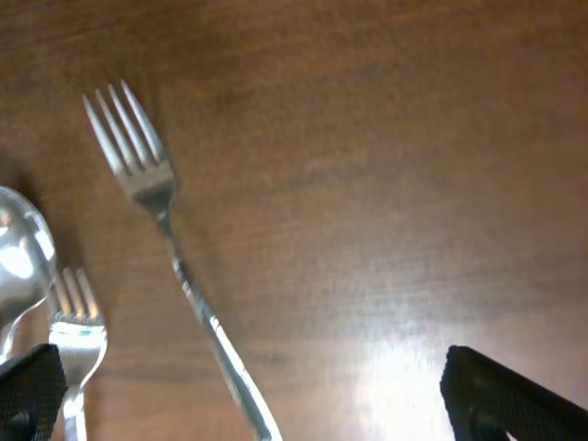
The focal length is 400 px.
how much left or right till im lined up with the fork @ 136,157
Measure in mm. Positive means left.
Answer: 51
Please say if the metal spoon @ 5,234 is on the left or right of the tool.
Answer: left
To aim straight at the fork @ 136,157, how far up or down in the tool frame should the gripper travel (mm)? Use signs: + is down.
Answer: -22
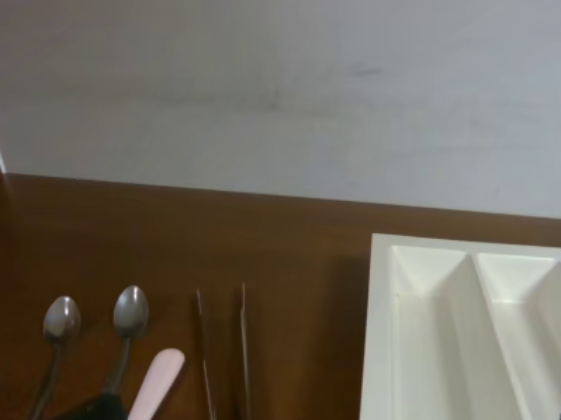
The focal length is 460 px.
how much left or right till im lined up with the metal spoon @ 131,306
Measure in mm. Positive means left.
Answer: 177
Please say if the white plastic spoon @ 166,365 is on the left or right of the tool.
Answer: left
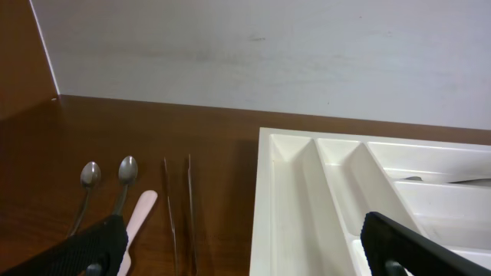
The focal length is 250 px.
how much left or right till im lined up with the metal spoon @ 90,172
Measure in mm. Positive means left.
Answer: 228
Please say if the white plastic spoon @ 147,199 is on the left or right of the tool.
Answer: left
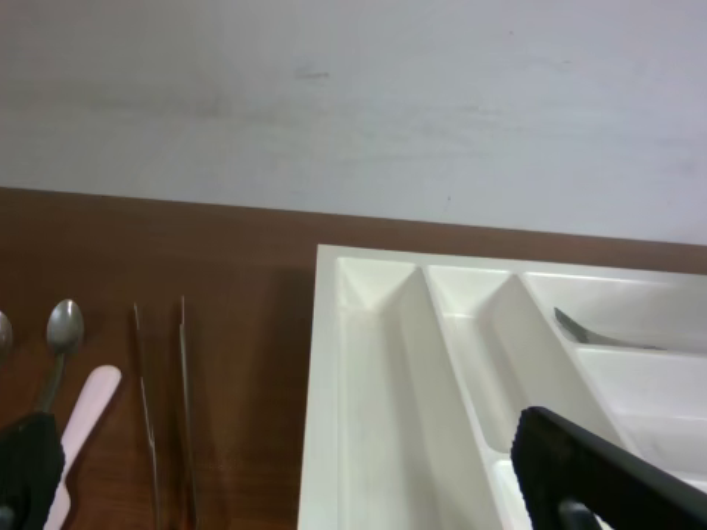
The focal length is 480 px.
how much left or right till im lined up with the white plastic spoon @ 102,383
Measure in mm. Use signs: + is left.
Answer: 133
